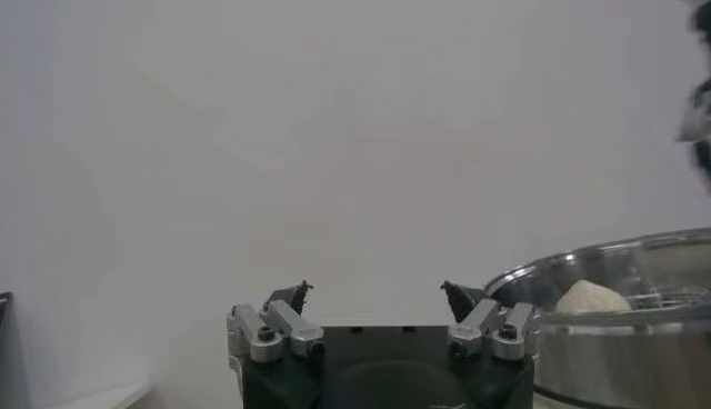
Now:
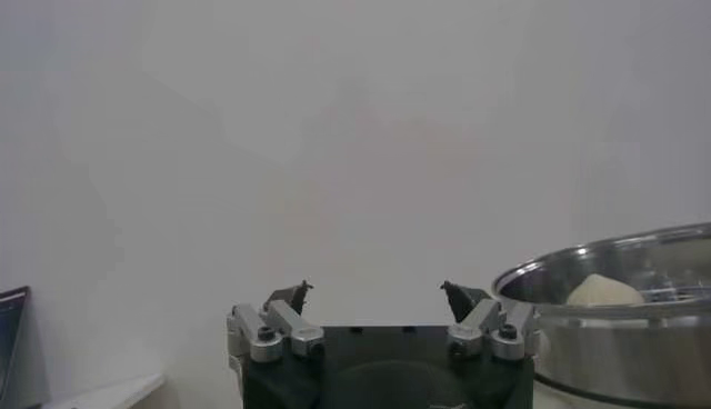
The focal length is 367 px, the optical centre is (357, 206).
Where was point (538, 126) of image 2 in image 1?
[527, 133]
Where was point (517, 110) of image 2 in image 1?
[506, 117]
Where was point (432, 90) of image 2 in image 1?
[423, 96]
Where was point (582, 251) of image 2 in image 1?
[570, 257]
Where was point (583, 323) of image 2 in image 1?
[571, 331]
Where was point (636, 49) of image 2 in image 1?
[622, 59]
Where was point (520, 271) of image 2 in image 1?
[509, 277]
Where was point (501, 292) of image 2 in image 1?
[492, 297]
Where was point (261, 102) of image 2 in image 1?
[252, 107]
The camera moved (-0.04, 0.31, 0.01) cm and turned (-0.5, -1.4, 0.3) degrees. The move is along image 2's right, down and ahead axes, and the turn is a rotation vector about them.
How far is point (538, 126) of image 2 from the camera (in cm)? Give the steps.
In image 1: (527, 133)
Lens distortion: small
Without the rotation = (527, 133) rotated by (0.5, 1.4, -0.3) degrees = (538, 128)
Disparity in y = 128 − 126 = 2 px, too small to triangulate
Depth ≈ 67.0 cm
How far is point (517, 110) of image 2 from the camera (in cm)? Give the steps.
In image 1: (506, 117)
Lens distortion: small
Without the rotation = (506, 117) rotated by (0.5, 1.4, -0.3) degrees = (516, 112)
Disparity in y = 112 − 110 = 2 px, too small to triangulate
Depth ≈ 67.4 cm
